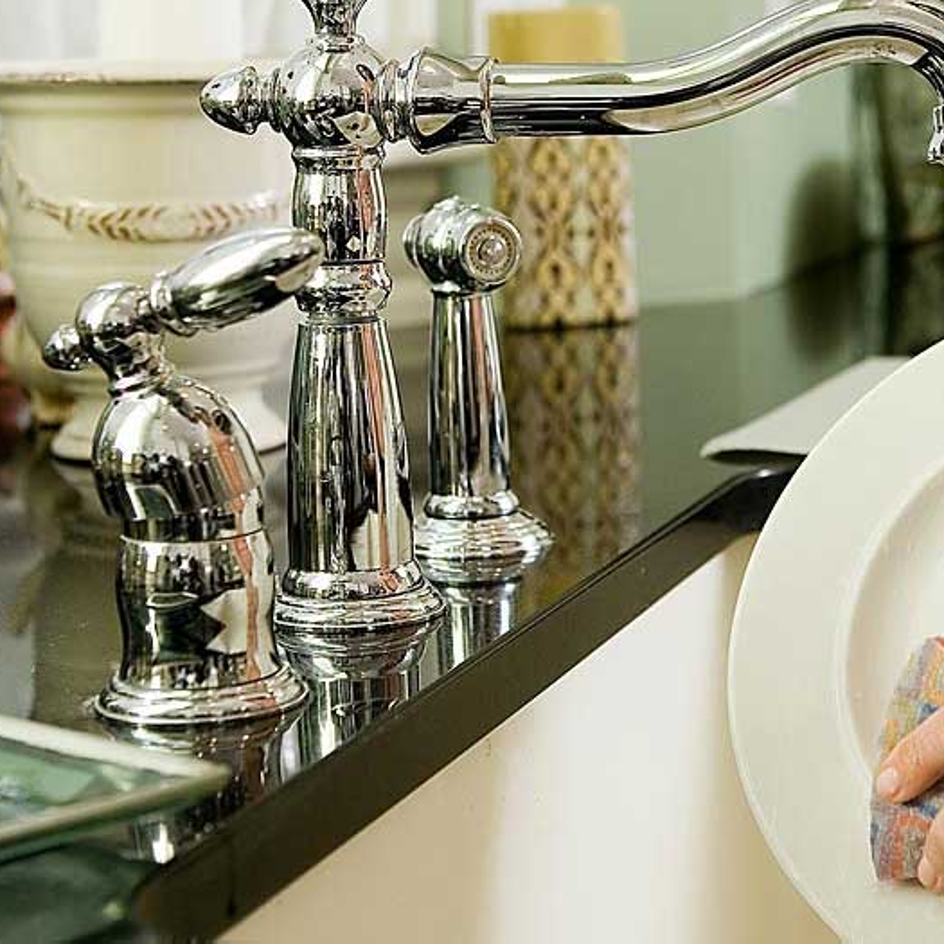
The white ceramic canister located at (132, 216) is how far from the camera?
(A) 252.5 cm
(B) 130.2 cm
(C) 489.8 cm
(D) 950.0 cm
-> B
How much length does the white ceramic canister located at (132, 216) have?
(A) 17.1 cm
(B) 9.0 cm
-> A
